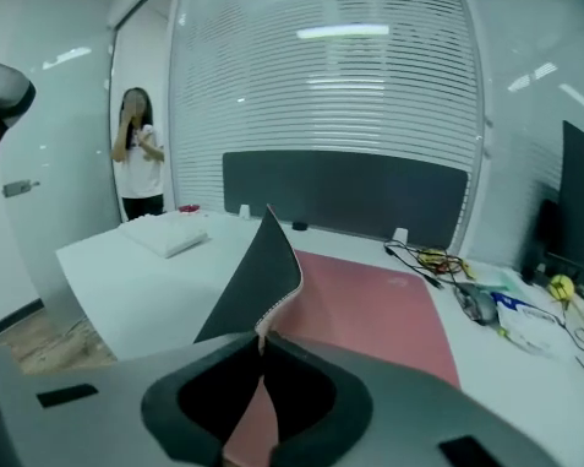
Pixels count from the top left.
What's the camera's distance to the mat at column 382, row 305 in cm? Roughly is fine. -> Approximately 28 cm
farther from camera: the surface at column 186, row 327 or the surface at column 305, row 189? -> The surface at column 305, row 189
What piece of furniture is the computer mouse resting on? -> The white desk
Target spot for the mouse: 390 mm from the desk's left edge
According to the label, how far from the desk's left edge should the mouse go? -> The label says it should go 390 mm from the desk's left edge.
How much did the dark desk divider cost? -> Can't tell from the photo
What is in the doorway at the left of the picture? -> It is a person with long dark hair and a white T-shirt.
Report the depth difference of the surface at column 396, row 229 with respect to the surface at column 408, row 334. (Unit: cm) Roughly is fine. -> Approximately 29 cm
